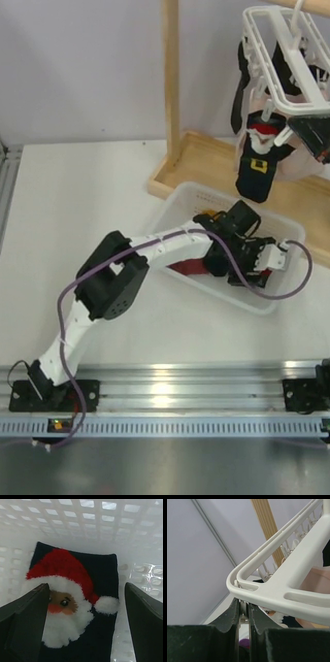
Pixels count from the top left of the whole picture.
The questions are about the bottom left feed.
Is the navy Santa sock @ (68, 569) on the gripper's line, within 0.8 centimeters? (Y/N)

N

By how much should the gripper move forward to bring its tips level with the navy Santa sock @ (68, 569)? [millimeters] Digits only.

10

